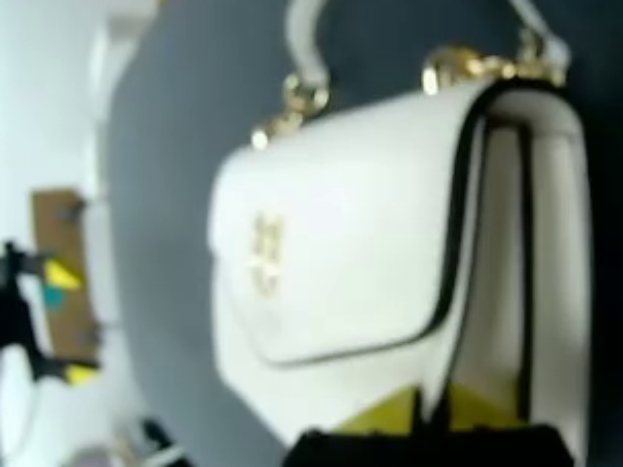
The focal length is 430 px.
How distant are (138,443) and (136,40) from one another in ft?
8.302

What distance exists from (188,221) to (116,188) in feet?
1.620

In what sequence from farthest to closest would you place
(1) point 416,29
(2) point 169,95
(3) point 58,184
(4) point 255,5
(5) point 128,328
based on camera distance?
(3) point 58,184 → (5) point 128,328 → (2) point 169,95 → (4) point 255,5 → (1) point 416,29

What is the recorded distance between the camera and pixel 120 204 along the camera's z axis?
0.813m

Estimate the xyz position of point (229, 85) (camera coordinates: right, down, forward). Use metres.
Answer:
(-0.073, -0.120, 0.348)

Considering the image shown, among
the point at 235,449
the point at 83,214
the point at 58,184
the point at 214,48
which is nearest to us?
the point at 214,48

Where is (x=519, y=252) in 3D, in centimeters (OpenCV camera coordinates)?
(5.6, 0.5, 10.9)

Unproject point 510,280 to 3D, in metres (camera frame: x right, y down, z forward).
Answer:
(0.053, 0.013, 0.109)

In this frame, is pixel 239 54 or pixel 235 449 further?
pixel 235 449

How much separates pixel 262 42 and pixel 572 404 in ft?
0.965

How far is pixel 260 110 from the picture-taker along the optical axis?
0.303 metres

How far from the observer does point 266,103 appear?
0.295 metres

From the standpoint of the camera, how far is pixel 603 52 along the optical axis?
0.112 m

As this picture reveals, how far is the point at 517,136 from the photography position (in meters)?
0.109

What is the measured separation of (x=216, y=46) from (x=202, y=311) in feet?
0.837

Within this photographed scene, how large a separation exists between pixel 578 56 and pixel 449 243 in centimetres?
9.1

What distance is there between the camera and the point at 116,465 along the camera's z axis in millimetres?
2404

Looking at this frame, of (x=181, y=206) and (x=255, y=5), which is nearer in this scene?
(x=255, y=5)

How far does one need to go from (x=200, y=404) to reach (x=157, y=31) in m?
0.505

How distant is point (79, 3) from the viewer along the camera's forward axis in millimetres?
2352

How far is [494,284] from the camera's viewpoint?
110 millimetres

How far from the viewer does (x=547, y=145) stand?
0.352ft
